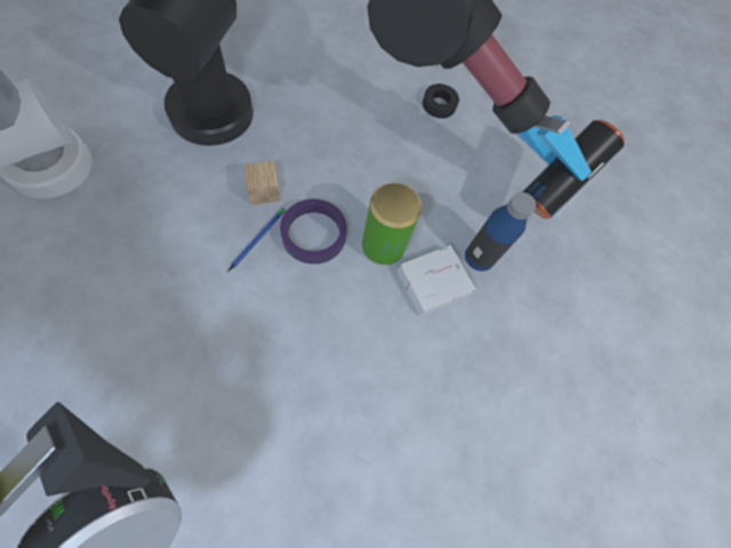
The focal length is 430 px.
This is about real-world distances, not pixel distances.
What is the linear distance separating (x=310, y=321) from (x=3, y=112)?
0.444 meters

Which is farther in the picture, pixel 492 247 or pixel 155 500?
pixel 492 247

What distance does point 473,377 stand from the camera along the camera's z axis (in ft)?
1.915

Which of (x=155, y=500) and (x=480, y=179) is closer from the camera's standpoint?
(x=155, y=500)

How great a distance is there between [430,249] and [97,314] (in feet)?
1.537

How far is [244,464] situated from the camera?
516 millimetres

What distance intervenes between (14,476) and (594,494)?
595 mm

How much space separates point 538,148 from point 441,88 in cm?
25.7

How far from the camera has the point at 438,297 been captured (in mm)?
595

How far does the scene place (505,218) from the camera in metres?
0.533

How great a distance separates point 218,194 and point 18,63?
0.424 meters

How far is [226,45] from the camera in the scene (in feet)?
2.537

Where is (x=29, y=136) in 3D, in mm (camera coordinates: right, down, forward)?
(-424, -174, 542)

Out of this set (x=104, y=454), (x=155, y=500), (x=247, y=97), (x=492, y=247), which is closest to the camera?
(x=104, y=454)

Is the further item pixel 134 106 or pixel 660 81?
pixel 660 81

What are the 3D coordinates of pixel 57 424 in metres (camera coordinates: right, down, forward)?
(-0.156, 0.076, 0.219)

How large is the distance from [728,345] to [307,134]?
0.723m

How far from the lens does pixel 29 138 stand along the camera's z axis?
0.544 m

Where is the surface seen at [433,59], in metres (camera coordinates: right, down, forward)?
(0.071, -0.225, 0.452)

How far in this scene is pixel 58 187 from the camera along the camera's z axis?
61.1 centimetres

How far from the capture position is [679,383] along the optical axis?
609 mm

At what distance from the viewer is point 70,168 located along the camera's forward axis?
60.9cm

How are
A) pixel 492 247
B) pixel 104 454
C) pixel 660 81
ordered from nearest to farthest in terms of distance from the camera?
pixel 104 454
pixel 492 247
pixel 660 81
